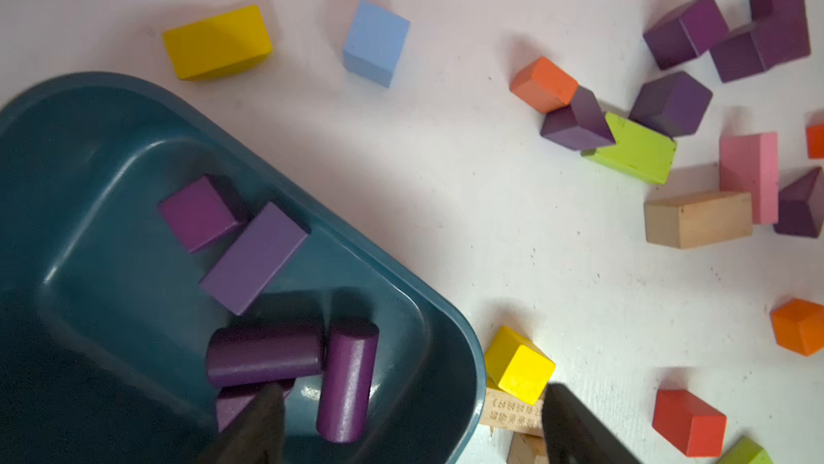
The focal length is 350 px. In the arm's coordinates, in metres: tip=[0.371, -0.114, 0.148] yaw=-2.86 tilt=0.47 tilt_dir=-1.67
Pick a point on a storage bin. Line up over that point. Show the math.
Storage bin: at (77, 227)
Spot straight below the gripper: (376, 285)
Gap right in the image ~ -0.166 m
Gap up in the image ~ 0.040 m
Image right, in the arm's axes = (cos(yaw), sin(yaw)) = (cos(-2.86), sin(-2.86)) = (-0.961, -0.278)
Image up, in the arm's axes = (-sin(yaw), cos(yaw)) = (0.278, -0.961)
Move = gap right * image right + gap up * image up = -0.166 * (-0.961, -0.278) + 0.040 * (0.278, -0.961) = (0.171, 0.008) m
Goal = tip + move = (0.371, -0.114) + (0.171, 0.008) = (0.542, -0.106) m
Length of the move = sqrt(0.171**2 + 0.008**2) = 0.171 m
Lined up before moving (within 0.02 m)? 0.171 >= 0.02, so no
